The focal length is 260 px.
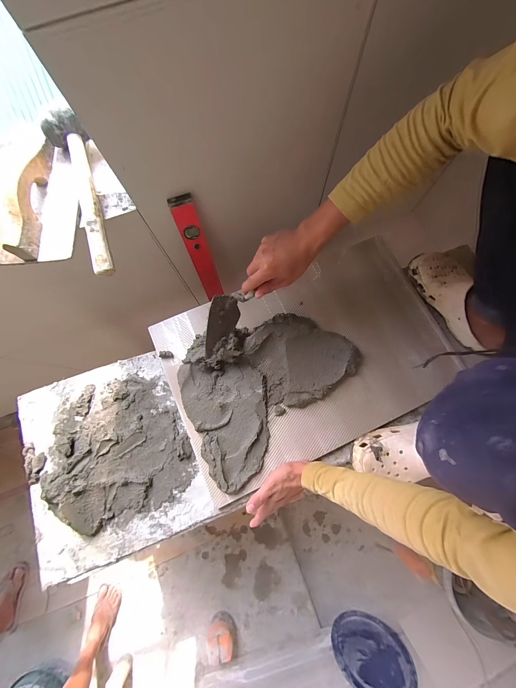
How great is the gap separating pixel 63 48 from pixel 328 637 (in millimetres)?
1770

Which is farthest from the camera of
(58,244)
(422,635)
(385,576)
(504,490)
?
(385,576)

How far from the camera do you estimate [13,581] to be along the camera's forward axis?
1.24 m

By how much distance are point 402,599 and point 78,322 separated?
1.65 m

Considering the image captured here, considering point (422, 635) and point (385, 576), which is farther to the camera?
point (385, 576)

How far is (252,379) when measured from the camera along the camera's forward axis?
1.771 ft

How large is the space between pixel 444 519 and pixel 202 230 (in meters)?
0.63

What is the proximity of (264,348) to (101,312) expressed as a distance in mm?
558

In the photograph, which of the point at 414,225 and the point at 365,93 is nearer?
the point at 365,93

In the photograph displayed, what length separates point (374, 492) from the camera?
0.39 metres

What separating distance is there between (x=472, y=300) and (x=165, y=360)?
0.65 m

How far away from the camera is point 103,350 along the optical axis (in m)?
0.92

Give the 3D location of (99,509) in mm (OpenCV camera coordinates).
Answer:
(-302, 314, 494)

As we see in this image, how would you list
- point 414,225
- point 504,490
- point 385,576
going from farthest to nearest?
point 385,576 > point 414,225 > point 504,490

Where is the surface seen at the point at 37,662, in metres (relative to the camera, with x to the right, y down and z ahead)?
(-1.056, 1.524, 1.245)

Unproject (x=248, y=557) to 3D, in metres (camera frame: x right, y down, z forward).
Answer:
(-0.044, 0.964, 1.176)

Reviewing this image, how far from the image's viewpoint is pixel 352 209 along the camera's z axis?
1.257 ft

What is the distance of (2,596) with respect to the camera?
120.2cm

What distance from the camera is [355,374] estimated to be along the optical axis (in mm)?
549

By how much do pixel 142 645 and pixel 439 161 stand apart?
6.191ft

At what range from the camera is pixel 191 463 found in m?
0.52

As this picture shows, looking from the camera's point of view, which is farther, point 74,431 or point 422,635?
point 422,635

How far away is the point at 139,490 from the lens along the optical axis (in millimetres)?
503
